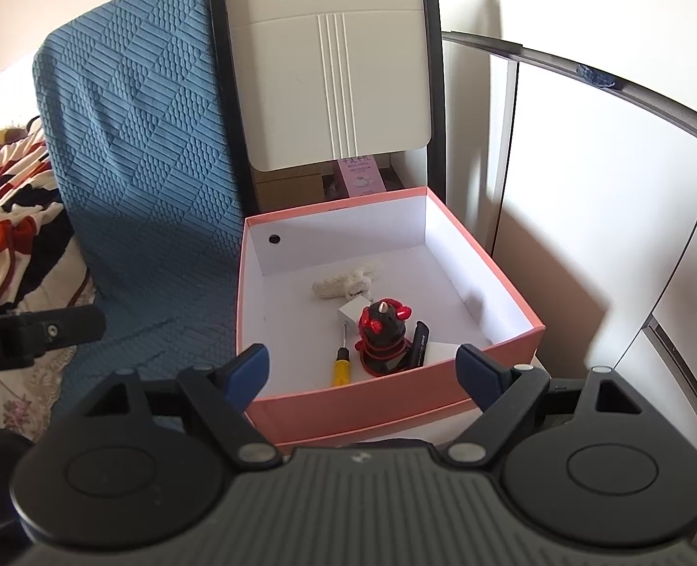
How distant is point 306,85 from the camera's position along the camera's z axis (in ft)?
1.478

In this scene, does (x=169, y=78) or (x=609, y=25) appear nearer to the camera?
(x=609, y=25)

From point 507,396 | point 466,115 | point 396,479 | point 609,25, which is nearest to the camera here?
point 396,479

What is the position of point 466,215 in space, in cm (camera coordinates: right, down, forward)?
(26.2, -14.8, 75.4)

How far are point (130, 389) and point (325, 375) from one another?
40.0cm

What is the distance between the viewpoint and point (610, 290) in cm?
38.6

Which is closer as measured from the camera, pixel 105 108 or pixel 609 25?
pixel 609 25

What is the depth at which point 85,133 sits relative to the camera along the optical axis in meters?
0.421

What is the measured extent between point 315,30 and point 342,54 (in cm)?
5.3

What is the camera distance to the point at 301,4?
0.379m

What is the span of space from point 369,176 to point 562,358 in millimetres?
1100

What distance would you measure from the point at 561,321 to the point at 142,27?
2.594 ft

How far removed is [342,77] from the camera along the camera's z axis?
0.450m

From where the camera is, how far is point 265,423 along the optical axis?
32.0 centimetres

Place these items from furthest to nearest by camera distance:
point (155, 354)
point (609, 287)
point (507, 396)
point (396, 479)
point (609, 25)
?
1. point (155, 354)
2. point (609, 287)
3. point (609, 25)
4. point (507, 396)
5. point (396, 479)

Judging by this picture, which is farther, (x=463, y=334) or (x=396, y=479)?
(x=463, y=334)

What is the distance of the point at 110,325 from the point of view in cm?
54.4

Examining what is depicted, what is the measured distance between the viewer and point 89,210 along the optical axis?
0.492 m

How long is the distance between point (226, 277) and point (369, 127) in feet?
1.131

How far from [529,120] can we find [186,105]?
0.523m

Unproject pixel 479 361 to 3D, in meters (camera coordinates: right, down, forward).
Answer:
(0.042, 0.025, 0.108)

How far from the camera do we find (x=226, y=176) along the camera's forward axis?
0.502m

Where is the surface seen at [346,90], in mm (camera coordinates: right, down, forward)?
(-5, -276, 463)
